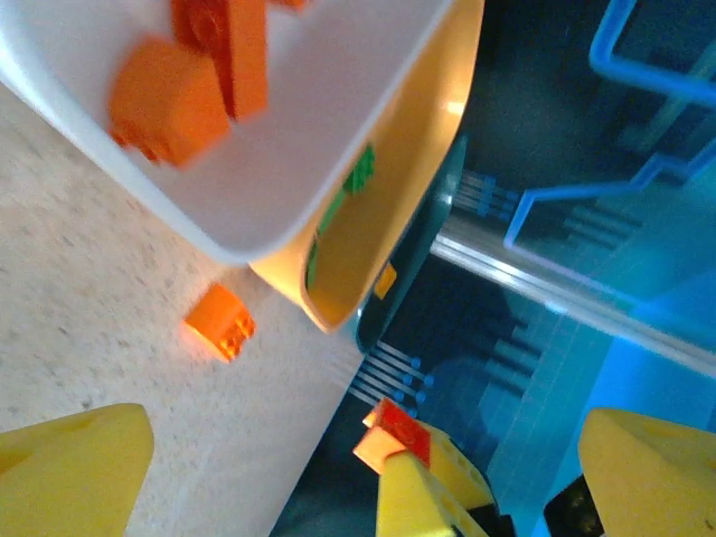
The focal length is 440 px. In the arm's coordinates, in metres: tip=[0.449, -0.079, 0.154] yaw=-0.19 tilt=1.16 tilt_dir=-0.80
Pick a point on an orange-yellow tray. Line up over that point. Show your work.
Orange-yellow tray: pixel (336, 280)
Spot straight below the gripper: left of the picture
Offset right in the picture ≈ 0.129 m
Offset up in the picture ≈ -0.214 m
Picture right, in the arm's axes = (cos(yaw), sin(yaw)) = (cos(-0.19), sin(-0.19)) = (0.982, -0.189)
Picture up, in the arm's axes = (-sin(yaw), cos(yaw)) = (0.189, 0.982)
Move = offset right * picture right + offset up * picture up = 0.129 * (0.982, -0.189) + (-0.214) * (0.189, 0.982) = (0.086, -0.235) m
Goal = tip + move = (0.449, -0.079) + (0.086, -0.235) = (0.535, -0.314) m
Length of the move = sqrt(0.086^2 + (-0.235)^2) = 0.250 m
Lined up before moving (within 0.02 m)? 0.250 >= 0.02, so no
